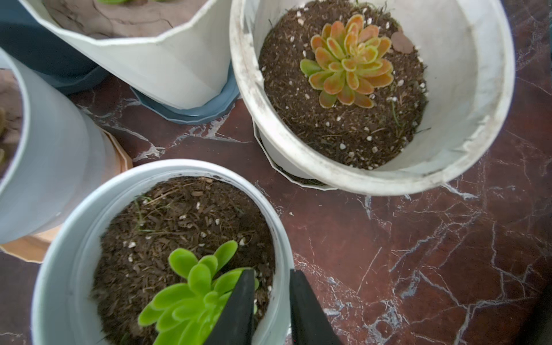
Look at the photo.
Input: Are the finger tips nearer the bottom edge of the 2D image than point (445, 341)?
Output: No.
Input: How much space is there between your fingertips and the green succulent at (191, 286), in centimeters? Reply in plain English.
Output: approx 4.8 centimetres
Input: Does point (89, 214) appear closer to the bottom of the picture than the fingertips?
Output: No.
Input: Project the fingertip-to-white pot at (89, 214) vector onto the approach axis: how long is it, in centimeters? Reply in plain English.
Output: Approx. 2.6 centimetres.
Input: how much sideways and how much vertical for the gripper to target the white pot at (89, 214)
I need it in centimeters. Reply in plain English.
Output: Shift 10.6 centimetres to the left and 1.6 centimetres up.
